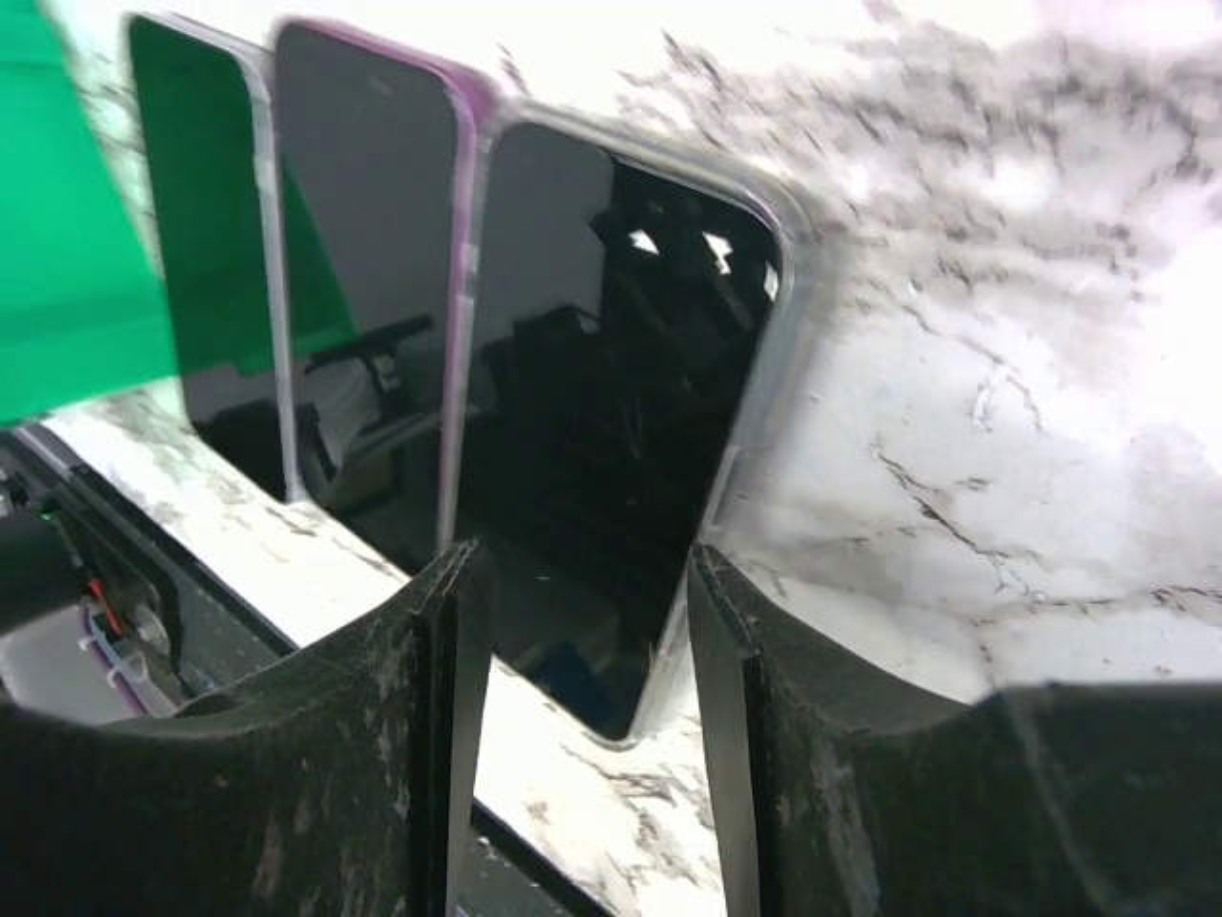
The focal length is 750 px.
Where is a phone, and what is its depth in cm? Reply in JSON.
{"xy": [375, 115], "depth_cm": 16.9}
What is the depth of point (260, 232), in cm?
21.3
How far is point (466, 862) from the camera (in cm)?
29.9
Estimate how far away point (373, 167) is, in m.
0.175
